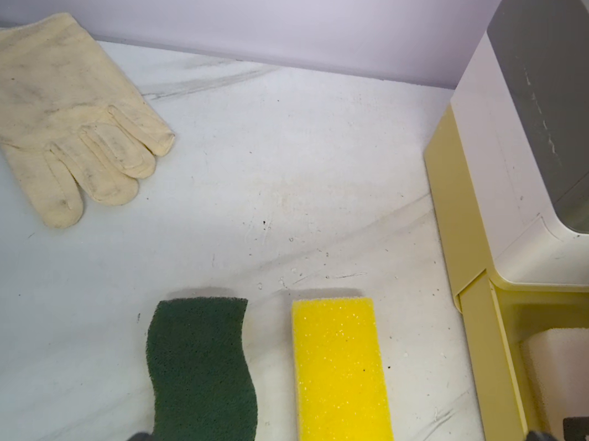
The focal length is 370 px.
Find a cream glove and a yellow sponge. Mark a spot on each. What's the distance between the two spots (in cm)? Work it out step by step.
Cream glove: pixel (50, 99), depth ≈ 36.5 cm
Yellow sponge: pixel (344, 412), depth ≈ 27.6 cm
Difference across the image ≈ 38.1 cm
Depth difference = 36.5 − 27.6 = 8.9 cm
Total distance = √(difference across the image² + depth difference²) = √(38.1² + 8.9²) = 39.1 cm
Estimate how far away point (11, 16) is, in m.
0.436
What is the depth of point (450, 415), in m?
0.310
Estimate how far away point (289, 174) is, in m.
0.394
